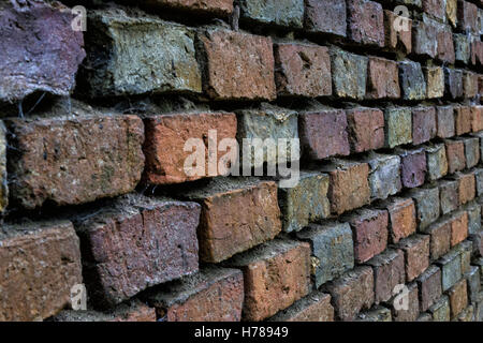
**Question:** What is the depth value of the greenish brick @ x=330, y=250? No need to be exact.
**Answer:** ~92 centimetres

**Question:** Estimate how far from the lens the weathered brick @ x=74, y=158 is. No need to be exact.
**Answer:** ~63 centimetres

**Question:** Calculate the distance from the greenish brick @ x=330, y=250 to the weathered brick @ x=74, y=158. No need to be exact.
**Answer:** ~39 centimetres

